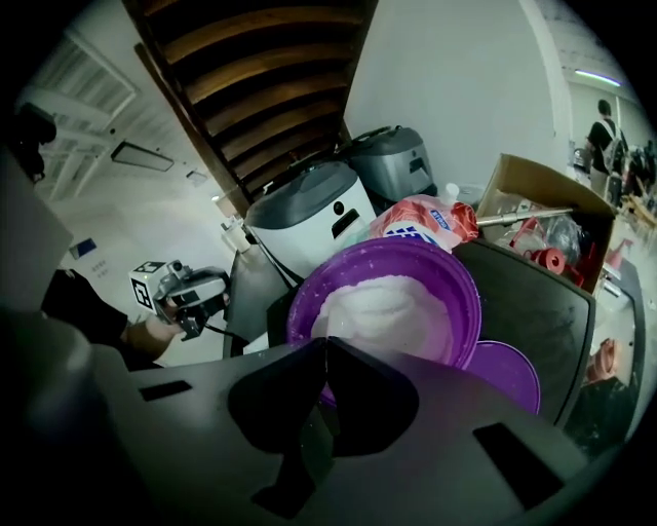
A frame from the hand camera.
**Depth reading at the surface at x=274, y=149? Report lengths in meters. Number only.**
1.275

**Tell me the distance from the viewpoint to the surface at x=360, y=248. Report lengths in meters. Number only.**
0.184

**Between the surface at x=234, y=276 and the surface at x=226, y=298, which is at greater depth?**
surface at x=234, y=276

**How far apart, point to point, are the surface at x=234, y=276 and the surface at x=465, y=278? Report lengths in meters. Number only.**
3.799

**Compared with the surface at x=280, y=290, is the surface at x=353, y=171 farther from the camera? True or false?**
false

**Give me the depth of the surface at x=465, y=278. Report lengths in meters. Number only.**
0.104

**Give an estimate of the distance between the surface at x=226, y=298 and the surface at x=353, y=171. Report lengths in meters. Number only.**
0.677

